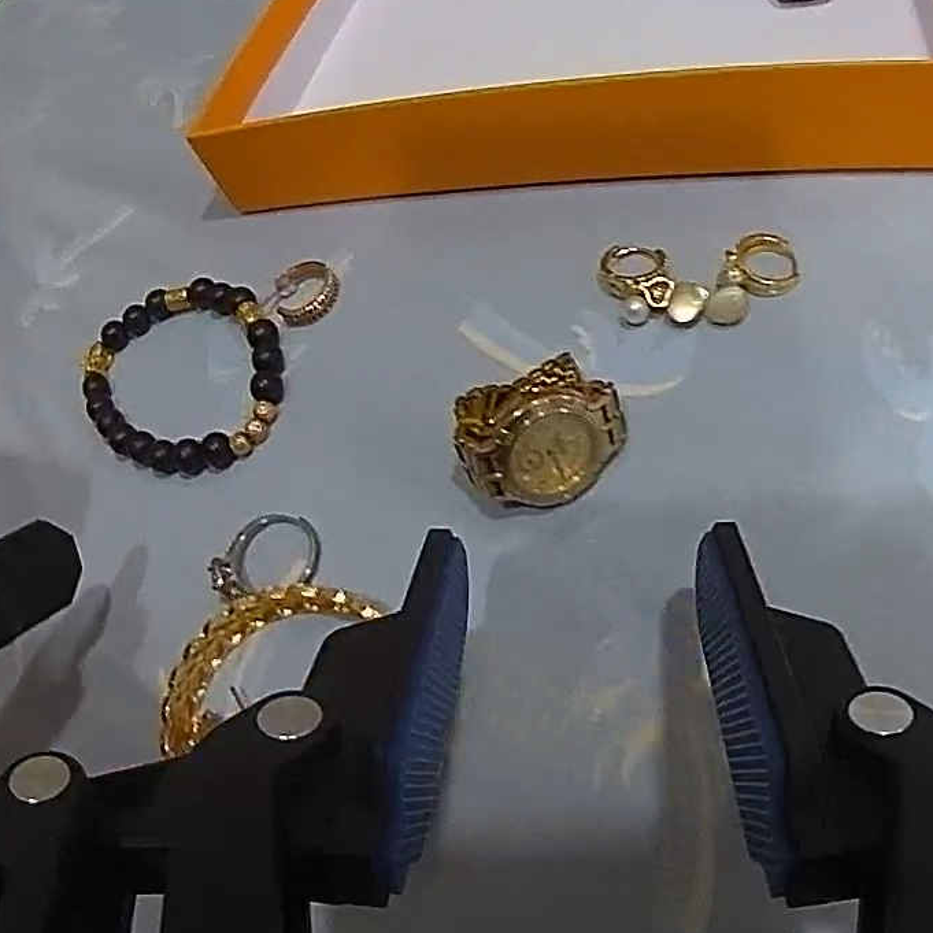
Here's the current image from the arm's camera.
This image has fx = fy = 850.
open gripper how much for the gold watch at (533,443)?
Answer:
Roughly 3.1 cm.
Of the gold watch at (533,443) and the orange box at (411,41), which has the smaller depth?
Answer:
I'd say the gold watch.
